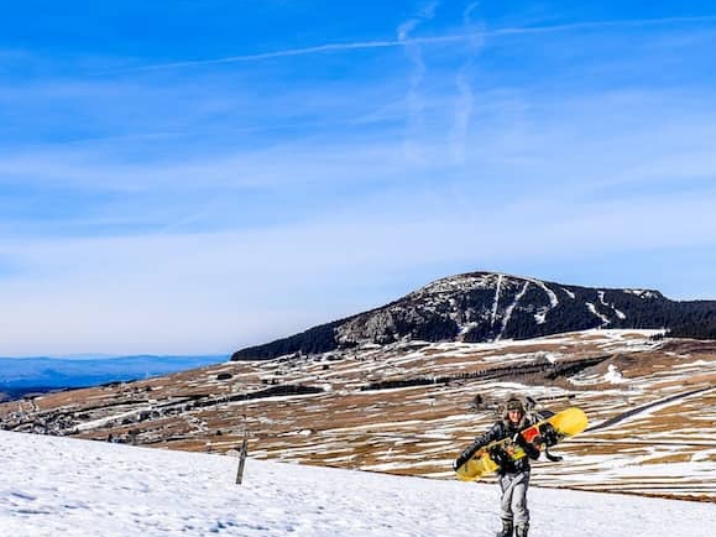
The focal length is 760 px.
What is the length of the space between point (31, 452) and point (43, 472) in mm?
5285

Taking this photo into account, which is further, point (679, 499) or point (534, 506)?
point (679, 499)

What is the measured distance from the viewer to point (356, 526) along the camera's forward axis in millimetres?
21113

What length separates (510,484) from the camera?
70.2 ft

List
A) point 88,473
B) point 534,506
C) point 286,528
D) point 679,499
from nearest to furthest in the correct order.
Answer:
point 286,528, point 88,473, point 534,506, point 679,499

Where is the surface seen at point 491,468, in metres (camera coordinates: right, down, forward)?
(3.73, 5.61, 21.29)

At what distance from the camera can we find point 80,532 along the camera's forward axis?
14414mm

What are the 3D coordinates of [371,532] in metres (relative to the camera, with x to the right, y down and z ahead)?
(0.37, 7.22, 20.45)

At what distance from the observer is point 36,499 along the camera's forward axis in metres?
17.3

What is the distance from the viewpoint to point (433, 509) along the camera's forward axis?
96.2ft

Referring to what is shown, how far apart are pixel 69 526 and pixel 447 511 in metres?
17.5

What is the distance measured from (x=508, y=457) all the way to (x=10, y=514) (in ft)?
42.1

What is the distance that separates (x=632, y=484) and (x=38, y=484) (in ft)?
237

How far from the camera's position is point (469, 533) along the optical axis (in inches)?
916

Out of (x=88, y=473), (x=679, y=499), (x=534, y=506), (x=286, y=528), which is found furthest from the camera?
(x=679, y=499)

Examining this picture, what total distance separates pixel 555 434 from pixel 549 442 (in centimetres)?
31

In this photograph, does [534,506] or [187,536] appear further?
[534,506]

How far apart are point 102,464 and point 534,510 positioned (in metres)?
19.7

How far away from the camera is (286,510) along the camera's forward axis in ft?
73.0

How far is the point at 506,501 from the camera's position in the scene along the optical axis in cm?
2200

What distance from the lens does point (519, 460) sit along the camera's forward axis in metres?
21.1

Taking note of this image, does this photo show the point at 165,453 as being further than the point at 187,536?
Yes

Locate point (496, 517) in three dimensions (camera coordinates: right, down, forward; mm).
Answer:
(5251, 9488, 28791)
